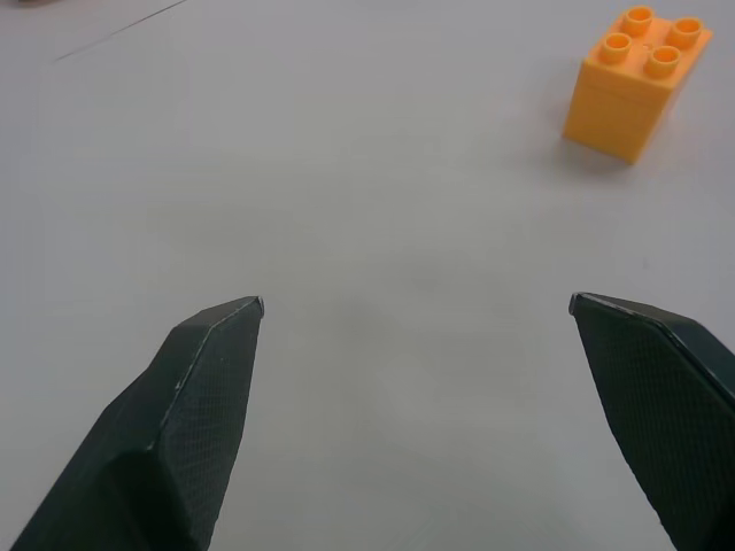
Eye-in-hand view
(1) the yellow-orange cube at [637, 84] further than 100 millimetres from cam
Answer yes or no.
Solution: yes
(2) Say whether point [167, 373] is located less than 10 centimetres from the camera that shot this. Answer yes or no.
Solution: yes
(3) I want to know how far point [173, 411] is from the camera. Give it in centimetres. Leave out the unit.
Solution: 6
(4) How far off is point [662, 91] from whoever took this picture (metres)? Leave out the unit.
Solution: 0.15
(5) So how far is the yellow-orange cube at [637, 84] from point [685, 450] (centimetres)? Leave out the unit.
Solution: 14
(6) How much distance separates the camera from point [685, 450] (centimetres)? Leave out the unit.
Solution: 6
